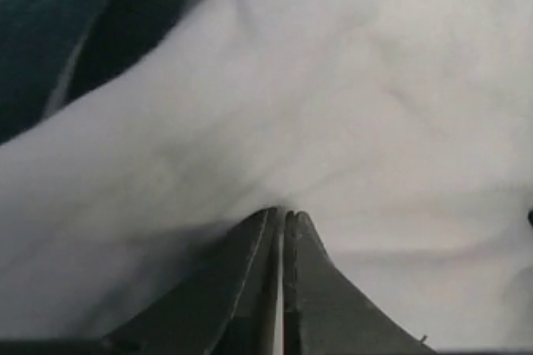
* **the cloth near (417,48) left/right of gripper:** Right.
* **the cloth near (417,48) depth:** 162 millimetres.
